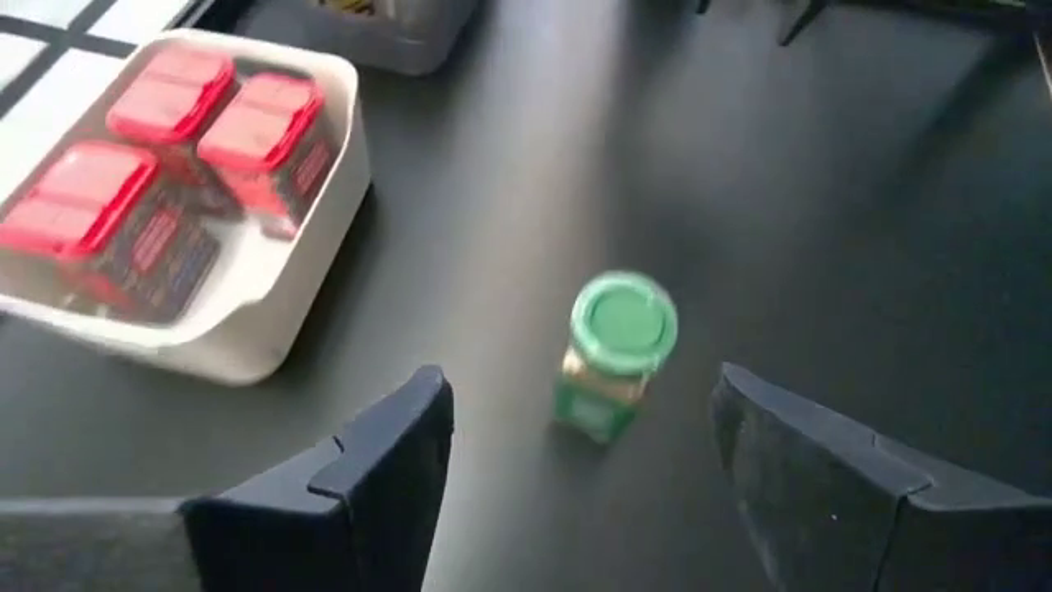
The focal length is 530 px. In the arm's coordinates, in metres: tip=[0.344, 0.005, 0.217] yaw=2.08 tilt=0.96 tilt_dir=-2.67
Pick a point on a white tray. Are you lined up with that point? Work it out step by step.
White tray: at (247, 329)
Going straight down, the gripper lands at: (531, 563)
Gap right in the image: about -0.147 m
Gap up in the image: about 0.096 m
Image right, in the arm's axes = (cos(yaw), sin(yaw)) = (cos(2.08), sin(2.08)) = (-0.487, 0.873)
Image up, in the arm's axes = (-sin(yaw), cos(yaw)) = (-0.873, -0.487)
Move = gap right * image right + gap up * image up = -0.147 * (-0.487, 0.873) + 0.096 * (-0.873, -0.487) = (-0.012, -0.175) m
New position = tip + move = (0.344, 0.005) + (-0.012, -0.175) = (0.332, -0.170) m
Distance to move = sqrt((-0.012)^2 + (-0.175)^2) = 0.175 m
Lined up (within 0.02 m)? 0.175 >= 0.02, so no
